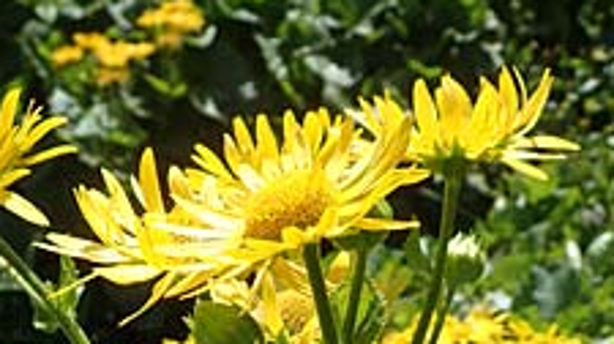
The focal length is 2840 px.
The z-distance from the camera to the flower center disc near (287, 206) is 508 mm.
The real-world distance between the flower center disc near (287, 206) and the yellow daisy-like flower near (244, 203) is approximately 11 mm.
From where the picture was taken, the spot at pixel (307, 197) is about 506 mm away.
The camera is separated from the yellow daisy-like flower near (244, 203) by 515 mm.
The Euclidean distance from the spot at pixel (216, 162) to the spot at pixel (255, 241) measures 40 mm.
